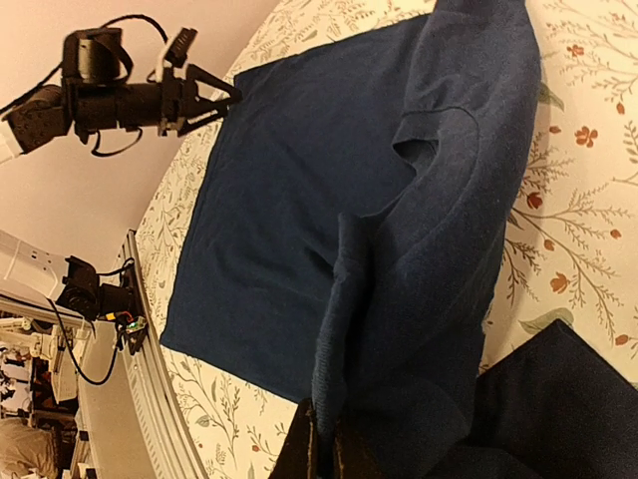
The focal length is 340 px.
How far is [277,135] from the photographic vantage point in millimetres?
389

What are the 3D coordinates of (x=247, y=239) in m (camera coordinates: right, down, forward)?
(-0.078, 0.003, 0.359)

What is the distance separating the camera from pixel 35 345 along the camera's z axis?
3.280 feet

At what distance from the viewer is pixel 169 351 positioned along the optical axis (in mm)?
429

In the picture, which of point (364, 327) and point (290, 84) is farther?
point (290, 84)

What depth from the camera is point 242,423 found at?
0.30m

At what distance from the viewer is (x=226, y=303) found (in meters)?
0.35

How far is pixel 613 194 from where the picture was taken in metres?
0.15

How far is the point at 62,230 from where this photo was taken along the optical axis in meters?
0.61

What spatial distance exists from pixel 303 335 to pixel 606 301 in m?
0.22

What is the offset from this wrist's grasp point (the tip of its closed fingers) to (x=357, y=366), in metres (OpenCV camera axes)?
(0.012, -0.005, 0.025)

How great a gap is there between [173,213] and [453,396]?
0.52 metres

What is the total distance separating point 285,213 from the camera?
1.091 feet

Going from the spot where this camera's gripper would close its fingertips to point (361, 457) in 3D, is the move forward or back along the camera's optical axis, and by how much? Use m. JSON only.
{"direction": "back", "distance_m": 0.031}

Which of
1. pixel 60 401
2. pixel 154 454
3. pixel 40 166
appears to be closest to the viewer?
pixel 154 454

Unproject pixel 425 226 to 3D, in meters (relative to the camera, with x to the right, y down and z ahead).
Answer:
(0.050, -0.006, 0.159)

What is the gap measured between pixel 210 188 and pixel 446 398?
0.41 m

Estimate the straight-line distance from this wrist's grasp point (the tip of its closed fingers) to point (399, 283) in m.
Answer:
0.06

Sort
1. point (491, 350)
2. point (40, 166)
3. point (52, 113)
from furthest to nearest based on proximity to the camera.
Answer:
point (40, 166), point (52, 113), point (491, 350)

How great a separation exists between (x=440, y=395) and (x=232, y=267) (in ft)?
0.89

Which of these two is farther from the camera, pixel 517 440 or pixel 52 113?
pixel 52 113

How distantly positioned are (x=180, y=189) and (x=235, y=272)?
0.28 m

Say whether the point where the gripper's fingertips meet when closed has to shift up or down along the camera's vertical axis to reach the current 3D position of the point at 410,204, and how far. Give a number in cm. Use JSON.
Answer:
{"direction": "up", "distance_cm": 7.1}

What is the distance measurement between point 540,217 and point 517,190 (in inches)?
1.42

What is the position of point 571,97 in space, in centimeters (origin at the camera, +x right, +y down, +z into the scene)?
(17.9, -10.0, 18.2)

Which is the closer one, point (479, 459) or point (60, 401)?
point (479, 459)

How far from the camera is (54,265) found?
0.43 meters
